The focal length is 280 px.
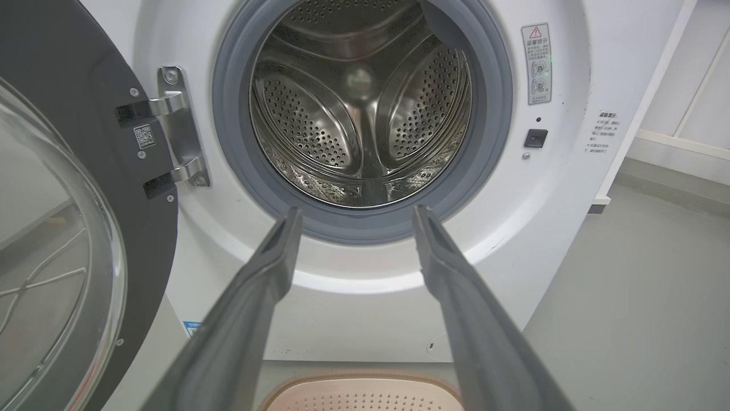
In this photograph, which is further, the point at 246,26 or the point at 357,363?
the point at 357,363

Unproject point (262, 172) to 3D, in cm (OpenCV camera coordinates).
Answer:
(-13.6, -3.5, 38.3)

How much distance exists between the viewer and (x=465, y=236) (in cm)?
41.1

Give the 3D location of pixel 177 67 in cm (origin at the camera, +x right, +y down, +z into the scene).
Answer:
(-19.7, -14.0, 29.3)

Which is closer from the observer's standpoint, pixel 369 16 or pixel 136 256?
pixel 136 256

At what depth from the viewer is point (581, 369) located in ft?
1.866

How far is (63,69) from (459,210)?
0.426 metres

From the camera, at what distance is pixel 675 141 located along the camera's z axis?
1331mm

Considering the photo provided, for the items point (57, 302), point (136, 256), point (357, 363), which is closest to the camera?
point (57, 302)

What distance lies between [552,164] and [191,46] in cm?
43.4

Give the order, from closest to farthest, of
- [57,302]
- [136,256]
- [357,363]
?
[57,302]
[136,256]
[357,363]

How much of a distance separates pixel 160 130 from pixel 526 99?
0.394 m

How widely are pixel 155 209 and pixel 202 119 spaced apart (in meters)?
0.113

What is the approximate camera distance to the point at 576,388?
0.534m

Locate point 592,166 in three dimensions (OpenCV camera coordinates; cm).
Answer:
(27.7, -3.8, 33.2)

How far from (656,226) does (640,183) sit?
412mm

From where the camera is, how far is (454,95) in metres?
0.682

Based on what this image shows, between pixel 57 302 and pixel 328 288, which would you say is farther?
pixel 328 288

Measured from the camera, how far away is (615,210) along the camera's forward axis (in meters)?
1.097

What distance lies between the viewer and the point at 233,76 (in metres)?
0.301

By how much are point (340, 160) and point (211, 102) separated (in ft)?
1.536

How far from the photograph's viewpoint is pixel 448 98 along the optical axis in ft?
2.258

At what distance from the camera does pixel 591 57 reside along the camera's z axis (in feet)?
0.891
